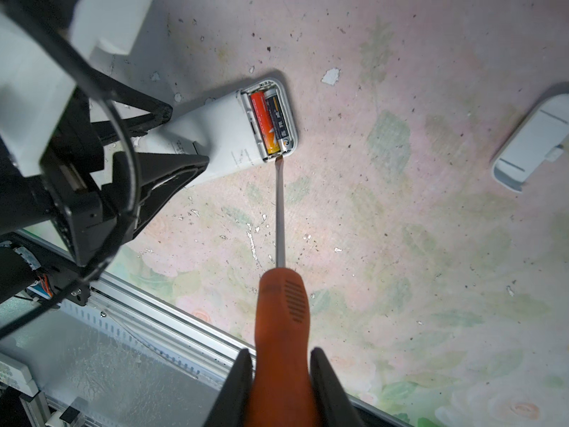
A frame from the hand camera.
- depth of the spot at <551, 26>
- 14.7 centimetres
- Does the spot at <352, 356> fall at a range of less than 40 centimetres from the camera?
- yes
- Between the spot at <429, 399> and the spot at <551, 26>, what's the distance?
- 34.2 centimetres
